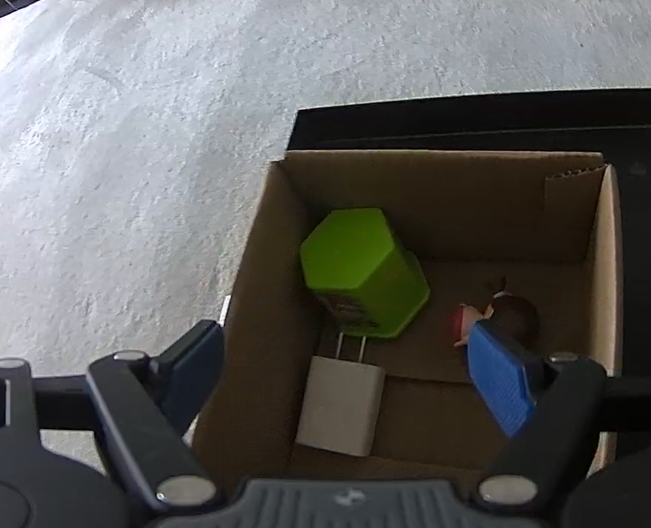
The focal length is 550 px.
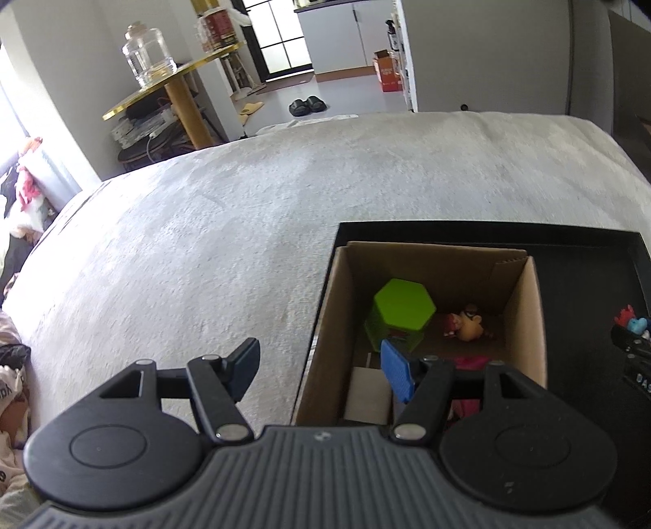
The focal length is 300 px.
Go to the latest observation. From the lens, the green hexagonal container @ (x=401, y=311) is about 23.0 cm away.
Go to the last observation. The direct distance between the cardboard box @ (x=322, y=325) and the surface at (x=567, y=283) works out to 28.0 cm.
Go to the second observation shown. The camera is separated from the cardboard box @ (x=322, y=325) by 20.4 cm.
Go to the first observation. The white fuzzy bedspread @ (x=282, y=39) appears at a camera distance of 47.3 cm.
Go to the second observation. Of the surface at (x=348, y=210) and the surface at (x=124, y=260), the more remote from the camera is the surface at (x=124, y=260).
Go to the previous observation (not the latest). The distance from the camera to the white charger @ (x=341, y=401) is 26.5 cm.
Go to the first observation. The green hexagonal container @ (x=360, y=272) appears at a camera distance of 24.9 cm.
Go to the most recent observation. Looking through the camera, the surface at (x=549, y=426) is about 5.1 cm away.
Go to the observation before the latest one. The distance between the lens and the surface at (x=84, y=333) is 37.4 cm.
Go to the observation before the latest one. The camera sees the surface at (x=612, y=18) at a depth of 35.9 cm.
